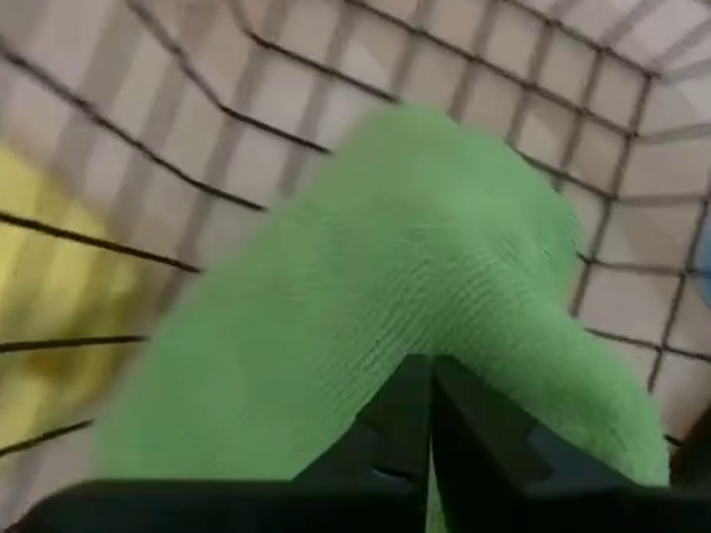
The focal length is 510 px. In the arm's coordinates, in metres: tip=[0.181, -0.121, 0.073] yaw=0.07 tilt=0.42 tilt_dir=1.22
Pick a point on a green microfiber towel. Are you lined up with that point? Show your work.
Green microfiber towel: pixel (411, 260)
Going straight down, the gripper lands at: (375, 340)
Error right in the image ~ -0.001 m
Error up in the image ~ 0.024 m
Image right, in the arm's axes = (cos(yaw), sin(yaw)) = (cos(0.07), sin(0.07)) = (0.998, 0.070)
Image up, in the arm's axes = (-sin(yaw), cos(yaw)) = (-0.070, 0.998)
Move = error right * image right + error up * image up = -0.001 * (0.998, 0.070) + 0.024 * (-0.070, 0.998) = (-0.003, 0.024) m
Target = tip + move = (0.181, -0.121) + (-0.003, 0.024) = (0.178, -0.097) m
Distance to move = sqrt((-0.003)**2 + 0.024**2) = 0.024 m
Lined up (within 0.02 m)? 0.024 >= 0.02, so no
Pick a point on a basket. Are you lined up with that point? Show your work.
Basket: pixel (167, 107)
Going straight down, the gripper lands at: (375, 340)
Error right in the image ~ -0.072 m
Error up in the image ~ 0.079 m
Image right, in the arm's axes = (cos(yaw), sin(yaw)) = (cos(0.07), sin(0.07)) = (0.998, 0.070)
Image up, in the arm's axes = (-sin(yaw), cos(yaw)) = (-0.070, 0.998)
Move = error right * image right + error up * image up = -0.072 * (0.998, 0.070) + 0.079 * (-0.070, 0.998) = (-0.077, 0.074) m
Target = tip + move = (0.181, -0.121) + (-0.077, 0.074) = (0.104, -0.047) m
Distance to move = sqrt((-0.077)**2 + 0.074**2) = 0.107 m
Lined up (within 0.02 m)? 0.107 >= 0.02, so no
